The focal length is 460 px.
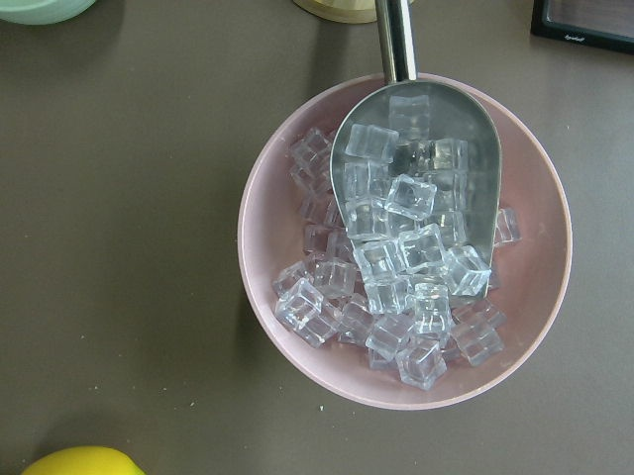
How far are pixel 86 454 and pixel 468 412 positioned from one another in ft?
0.924

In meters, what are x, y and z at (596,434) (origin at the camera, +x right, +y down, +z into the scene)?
(0.225, 0.161, 0.368)

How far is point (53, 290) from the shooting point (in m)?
0.353

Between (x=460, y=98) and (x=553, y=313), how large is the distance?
0.455 feet

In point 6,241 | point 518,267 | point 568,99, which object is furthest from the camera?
point 568,99

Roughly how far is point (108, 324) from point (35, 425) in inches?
3.60

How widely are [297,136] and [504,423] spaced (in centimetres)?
27.7

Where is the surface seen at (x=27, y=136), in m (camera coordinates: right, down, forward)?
(-0.229, -0.079, 0.360)

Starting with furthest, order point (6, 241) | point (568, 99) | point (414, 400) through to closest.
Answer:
point (568, 99) → point (6, 241) → point (414, 400)

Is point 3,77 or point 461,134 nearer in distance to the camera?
point 461,134

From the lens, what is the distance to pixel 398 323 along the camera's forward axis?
0.930ft

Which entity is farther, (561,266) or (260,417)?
(260,417)

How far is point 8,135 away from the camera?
35.9cm

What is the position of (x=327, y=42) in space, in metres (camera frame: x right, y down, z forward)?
(0.008, -0.161, 0.380)

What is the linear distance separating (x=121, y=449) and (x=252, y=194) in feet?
0.753

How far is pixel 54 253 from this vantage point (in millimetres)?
355

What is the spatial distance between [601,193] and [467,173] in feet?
0.575

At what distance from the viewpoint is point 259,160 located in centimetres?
26.8

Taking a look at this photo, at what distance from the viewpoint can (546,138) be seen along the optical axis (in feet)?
1.260

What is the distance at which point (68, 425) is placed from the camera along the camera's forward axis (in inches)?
13.59

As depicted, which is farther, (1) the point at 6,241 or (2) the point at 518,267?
(1) the point at 6,241

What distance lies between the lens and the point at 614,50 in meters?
0.390

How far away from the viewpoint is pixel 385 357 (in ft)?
0.955
